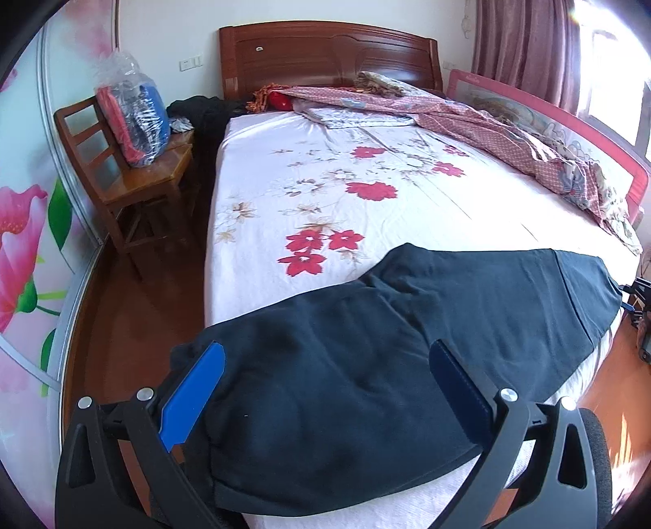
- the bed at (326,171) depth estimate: 21.0 inches.
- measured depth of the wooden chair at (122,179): 28.7 inches.
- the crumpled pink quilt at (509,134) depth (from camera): 27.7 inches.
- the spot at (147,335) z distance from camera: 30.7 inches.
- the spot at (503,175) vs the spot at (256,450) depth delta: 18.9 inches.
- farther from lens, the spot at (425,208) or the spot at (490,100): The spot at (490,100).
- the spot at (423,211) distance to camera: 16.9 inches.
